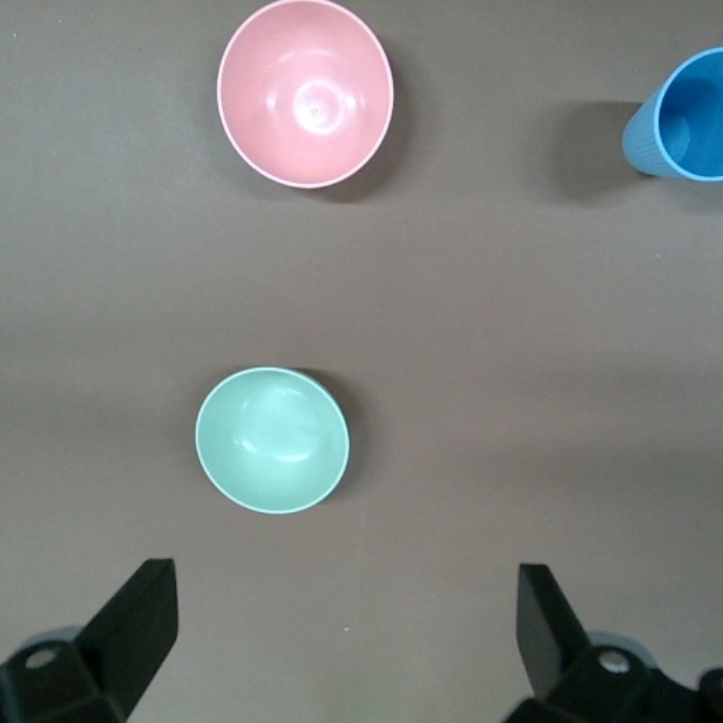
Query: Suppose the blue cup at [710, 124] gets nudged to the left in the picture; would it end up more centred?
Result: Yes
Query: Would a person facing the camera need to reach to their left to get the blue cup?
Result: Yes
